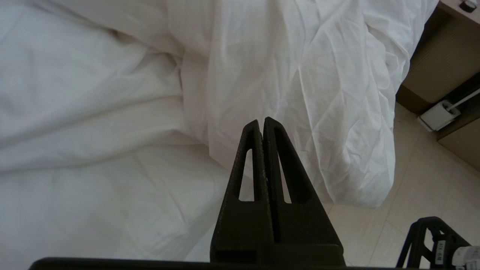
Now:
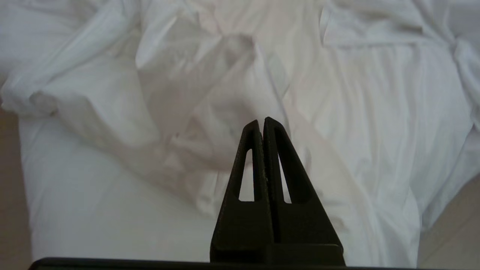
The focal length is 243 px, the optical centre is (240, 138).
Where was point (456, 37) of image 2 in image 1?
out of view
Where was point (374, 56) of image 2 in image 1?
out of view
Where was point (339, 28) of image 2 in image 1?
out of view
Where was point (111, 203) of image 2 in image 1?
out of view
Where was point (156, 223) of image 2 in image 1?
out of view
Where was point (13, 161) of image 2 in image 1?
out of view
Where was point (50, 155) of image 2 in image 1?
out of view
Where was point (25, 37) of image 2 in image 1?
out of view
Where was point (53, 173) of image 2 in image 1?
out of view
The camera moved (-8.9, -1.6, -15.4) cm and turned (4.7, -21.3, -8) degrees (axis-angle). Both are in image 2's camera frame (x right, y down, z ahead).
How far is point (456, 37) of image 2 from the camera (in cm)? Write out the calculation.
Same point in image 1: out of view, so can't triangulate
Depth by eye ≈ 55.3 cm
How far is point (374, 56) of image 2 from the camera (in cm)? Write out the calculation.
Same point in image 1: out of view, so can't triangulate
Depth by eye ≈ 53.3 cm
